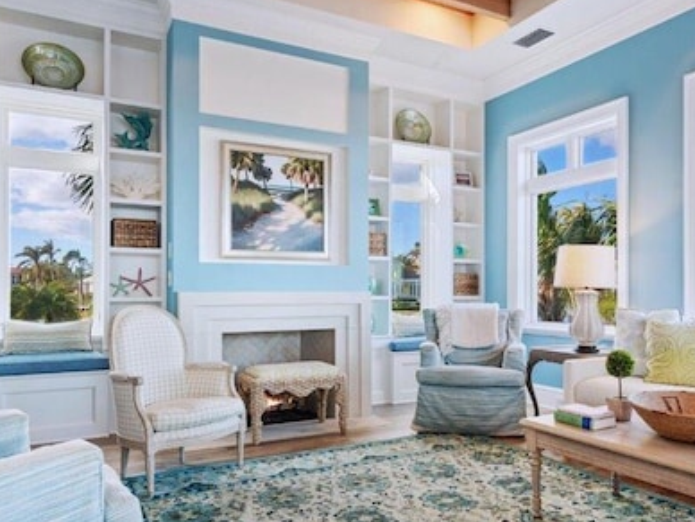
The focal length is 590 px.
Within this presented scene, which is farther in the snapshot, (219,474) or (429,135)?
(429,135)

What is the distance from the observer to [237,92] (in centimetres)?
462

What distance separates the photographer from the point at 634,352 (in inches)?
142

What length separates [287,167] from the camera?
4.81 meters

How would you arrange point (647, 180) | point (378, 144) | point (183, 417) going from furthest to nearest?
point (378, 144) → point (647, 180) → point (183, 417)

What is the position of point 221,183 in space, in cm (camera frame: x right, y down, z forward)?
(-92, -56, 461)

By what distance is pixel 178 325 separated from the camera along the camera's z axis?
152 inches

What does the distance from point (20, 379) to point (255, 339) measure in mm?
1581

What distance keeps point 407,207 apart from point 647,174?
7.79ft

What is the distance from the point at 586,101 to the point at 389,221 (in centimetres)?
197

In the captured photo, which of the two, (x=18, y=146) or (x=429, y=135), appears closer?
(x=18, y=146)

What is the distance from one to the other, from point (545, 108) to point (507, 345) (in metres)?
2.19

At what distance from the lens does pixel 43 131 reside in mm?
4789

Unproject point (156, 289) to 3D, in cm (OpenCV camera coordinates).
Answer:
(-145, 23, 477)

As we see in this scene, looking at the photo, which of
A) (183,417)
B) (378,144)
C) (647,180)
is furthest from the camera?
(378,144)

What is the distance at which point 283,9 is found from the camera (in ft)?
14.9

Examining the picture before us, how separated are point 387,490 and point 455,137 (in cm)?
409

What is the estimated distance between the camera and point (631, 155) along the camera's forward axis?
14.2 ft

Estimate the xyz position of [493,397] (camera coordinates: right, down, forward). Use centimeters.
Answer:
(102, 95, 400)

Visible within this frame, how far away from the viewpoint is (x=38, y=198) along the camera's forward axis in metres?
4.75

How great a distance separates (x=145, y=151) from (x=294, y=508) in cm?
304

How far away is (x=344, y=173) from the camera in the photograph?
16.3ft

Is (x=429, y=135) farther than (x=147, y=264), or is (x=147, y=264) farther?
(x=429, y=135)
